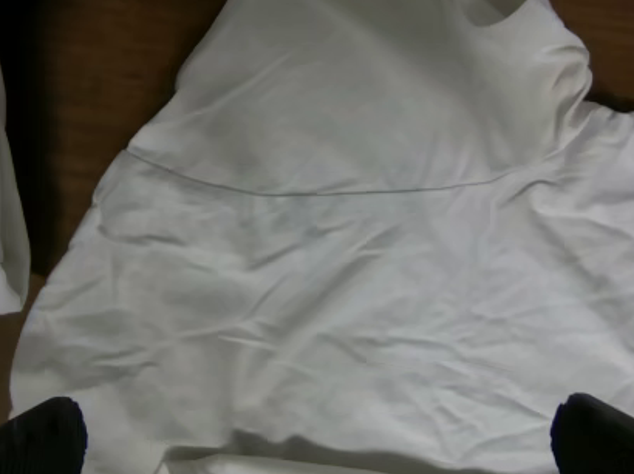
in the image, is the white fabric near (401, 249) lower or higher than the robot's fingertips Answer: In the image, the white fabric near (401, 249) appears higher than the robot's fingertips.
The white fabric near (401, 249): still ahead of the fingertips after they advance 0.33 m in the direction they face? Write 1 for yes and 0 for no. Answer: 0
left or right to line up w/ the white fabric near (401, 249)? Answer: It's right for the white fabric near (401, 249).
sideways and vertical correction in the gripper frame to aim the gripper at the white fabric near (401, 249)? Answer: The gripper should go 0.040 m right and 0.040 m down.
